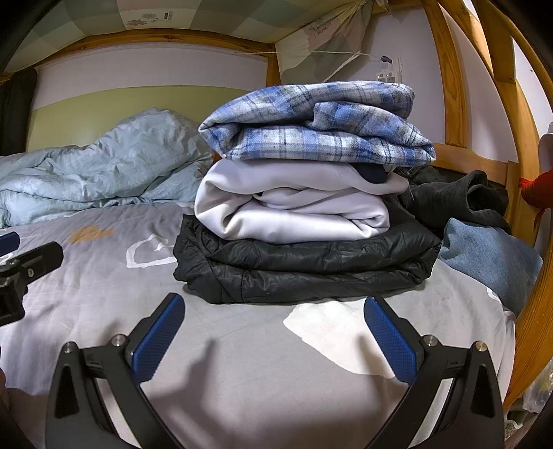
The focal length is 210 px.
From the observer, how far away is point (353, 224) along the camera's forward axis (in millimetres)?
197

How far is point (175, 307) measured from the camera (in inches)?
3.75

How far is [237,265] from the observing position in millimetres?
190

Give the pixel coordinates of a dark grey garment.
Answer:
(463,200)

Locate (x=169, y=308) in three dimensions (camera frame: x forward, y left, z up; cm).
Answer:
(9.1, 5.1, -3.7)

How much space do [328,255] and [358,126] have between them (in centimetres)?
11.5

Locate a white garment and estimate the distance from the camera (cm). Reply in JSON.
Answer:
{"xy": [294, 207], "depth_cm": 19.8}

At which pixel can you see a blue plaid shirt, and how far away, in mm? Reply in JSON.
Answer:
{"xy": [318, 131], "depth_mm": 158}

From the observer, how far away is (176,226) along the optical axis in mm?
419

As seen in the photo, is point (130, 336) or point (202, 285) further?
point (202, 285)

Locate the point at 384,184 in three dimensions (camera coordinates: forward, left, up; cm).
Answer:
(18.0, -10.5, 4.7)

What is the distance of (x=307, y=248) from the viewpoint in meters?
0.192

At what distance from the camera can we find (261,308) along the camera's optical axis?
0.188m

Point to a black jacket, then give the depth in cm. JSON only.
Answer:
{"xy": [311, 269], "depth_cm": 18.6}

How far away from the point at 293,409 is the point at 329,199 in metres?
0.174

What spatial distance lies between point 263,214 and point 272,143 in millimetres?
65

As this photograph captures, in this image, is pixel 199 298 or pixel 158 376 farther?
pixel 199 298

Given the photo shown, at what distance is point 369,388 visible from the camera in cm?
10.3

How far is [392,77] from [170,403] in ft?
3.067

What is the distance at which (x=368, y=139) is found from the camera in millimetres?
152

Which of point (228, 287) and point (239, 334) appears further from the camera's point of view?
point (228, 287)
